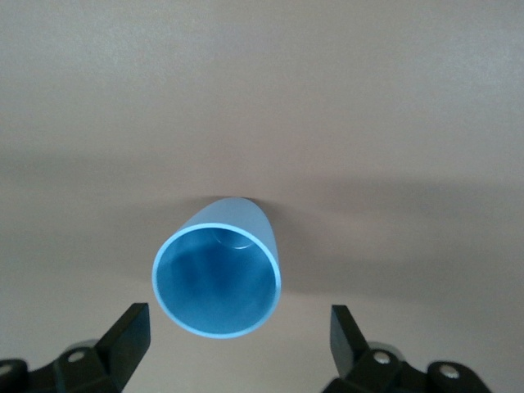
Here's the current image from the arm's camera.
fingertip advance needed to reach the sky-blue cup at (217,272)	0.098 m.
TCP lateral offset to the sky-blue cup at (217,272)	Left 0.027 m.
